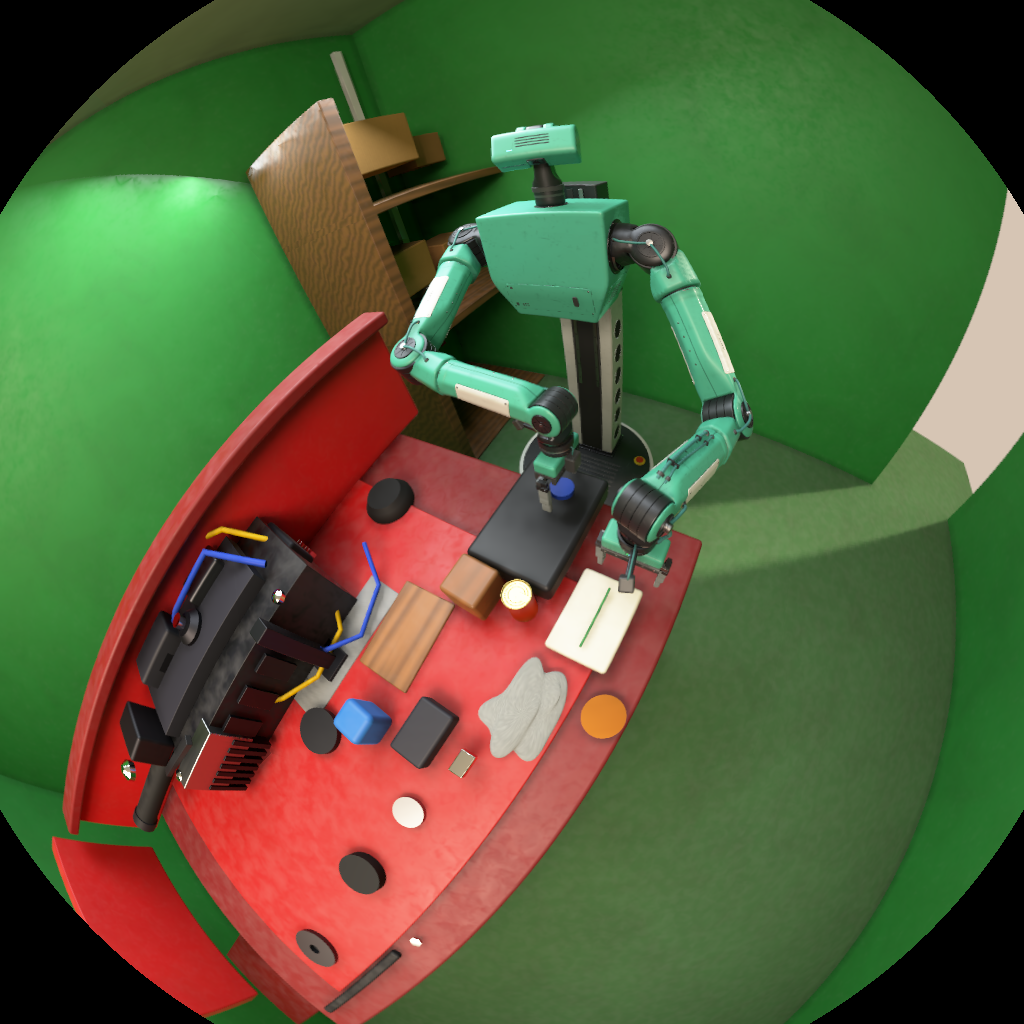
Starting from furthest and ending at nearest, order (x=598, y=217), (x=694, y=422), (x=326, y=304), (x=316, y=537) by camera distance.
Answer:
(x=694, y=422)
(x=326, y=304)
(x=316, y=537)
(x=598, y=217)

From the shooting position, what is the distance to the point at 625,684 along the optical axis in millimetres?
594

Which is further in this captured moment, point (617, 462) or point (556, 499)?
point (617, 462)

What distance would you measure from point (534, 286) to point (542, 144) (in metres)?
0.362

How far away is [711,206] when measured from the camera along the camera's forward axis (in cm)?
90.4

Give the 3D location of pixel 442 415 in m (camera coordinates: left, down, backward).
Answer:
(0.329, -0.457, -1.627)

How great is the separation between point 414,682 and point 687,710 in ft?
3.416

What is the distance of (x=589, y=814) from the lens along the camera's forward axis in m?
0.948

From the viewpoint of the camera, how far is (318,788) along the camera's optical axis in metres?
0.541

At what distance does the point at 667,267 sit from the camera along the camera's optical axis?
542mm

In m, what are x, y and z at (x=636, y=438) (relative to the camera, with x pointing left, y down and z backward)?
(-0.548, -0.323, -1.483)

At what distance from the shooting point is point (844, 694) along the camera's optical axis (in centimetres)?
89.6

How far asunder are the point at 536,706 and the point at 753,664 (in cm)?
109.1

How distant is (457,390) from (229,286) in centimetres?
138.2

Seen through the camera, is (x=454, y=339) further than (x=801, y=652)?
Yes

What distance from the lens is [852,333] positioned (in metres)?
0.910

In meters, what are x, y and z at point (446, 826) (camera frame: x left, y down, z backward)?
(0.124, 0.594, -0.482)

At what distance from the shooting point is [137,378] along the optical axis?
786mm

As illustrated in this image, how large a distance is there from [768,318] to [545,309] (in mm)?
1185

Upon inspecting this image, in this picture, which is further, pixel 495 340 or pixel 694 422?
pixel 495 340

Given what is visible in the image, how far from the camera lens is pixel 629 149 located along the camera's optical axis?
0.856 meters

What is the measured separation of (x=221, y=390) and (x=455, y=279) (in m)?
1.247

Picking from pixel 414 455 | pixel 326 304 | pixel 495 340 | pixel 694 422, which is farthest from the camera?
pixel 495 340
